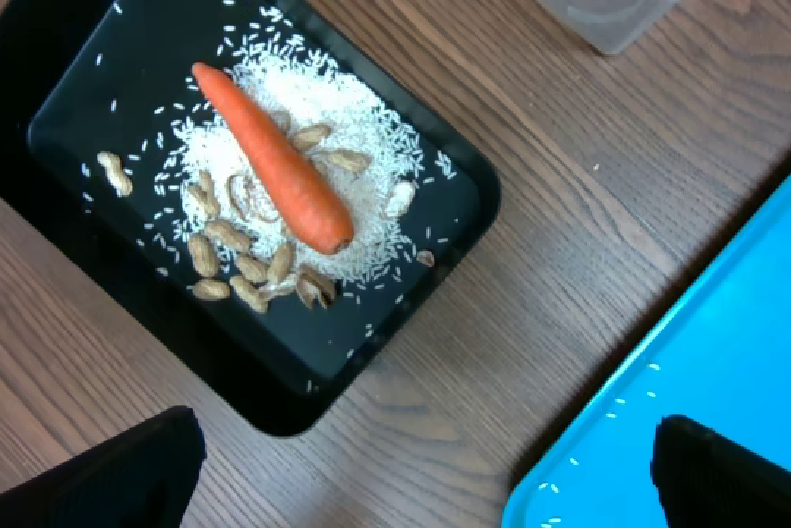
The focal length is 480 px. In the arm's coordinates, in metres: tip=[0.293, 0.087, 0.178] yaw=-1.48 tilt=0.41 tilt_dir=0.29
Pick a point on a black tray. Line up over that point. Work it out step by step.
Black tray: at (38, 123)
Spot straight below the gripper: (455, 305)
Offset right in the image ≈ -0.256 m
Offset up in the image ≈ 0.107 m
Image right, in the arm's axes = (cos(yaw), sin(yaw)) = (cos(-1.48), sin(-1.48)) = (0.091, -0.996)
Image up, in the arm's axes = (-sin(yaw), cos(yaw)) = (0.996, 0.091)
Move = offset right * image right + offset up * image up = -0.256 * (0.091, -0.996) + 0.107 * (0.996, 0.091) = (0.083, 0.265) m
New position = tip + move = (0.293, 0.087) + (0.083, 0.265) = (0.376, 0.352) m
Length of the move = sqrt(0.083^2 + 0.265^2) = 0.278 m
Lined up before the move (within 0.02 m)? 0.278 >= 0.02, so no
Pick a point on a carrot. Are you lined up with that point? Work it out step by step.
Carrot: at (315, 213)
Spot straight below the gripper: (455, 305)
Offset right in the image ≈ -0.069 m
Offset up in the image ≈ 0.050 m
Image right, in the arm's axes = (cos(yaw), sin(yaw)) = (cos(-1.48), sin(-1.48)) = (0.091, -0.996)
Image up, in the arm's axes = (-sin(yaw), cos(yaw)) = (0.996, 0.091)
Move = offset right * image right + offset up * image up = -0.069 * (0.091, -0.996) + 0.050 * (0.996, 0.091) = (0.044, 0.073) m
New position = tip + move = (0.293, 0.087) + (0.044, 0.073) = (0.337, 0.160) m
Length of the move = sqrt(0.044^2 + 0.073^2) = 0.085 m
Lined up (within 0.02 m)? 0.085 >= 0.02, so no
